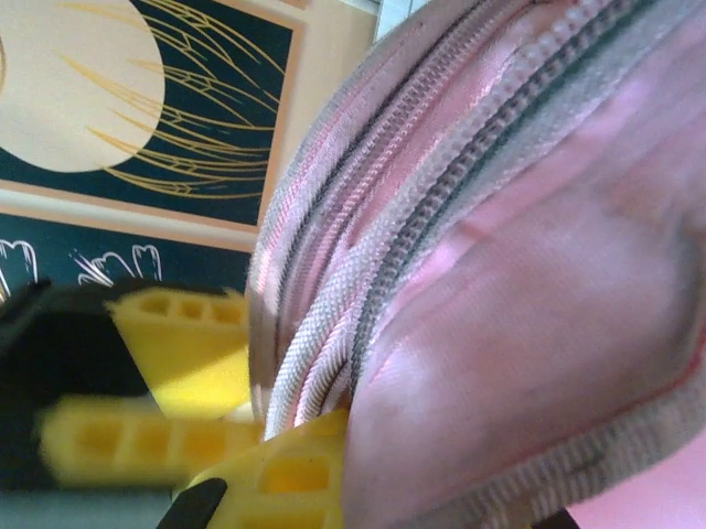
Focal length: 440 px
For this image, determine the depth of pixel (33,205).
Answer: 57.5 cm
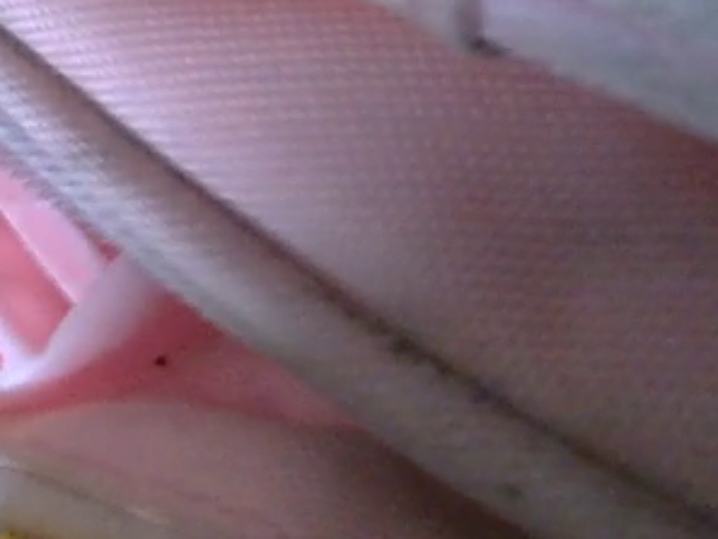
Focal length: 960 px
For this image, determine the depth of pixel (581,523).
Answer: 6.8 cm
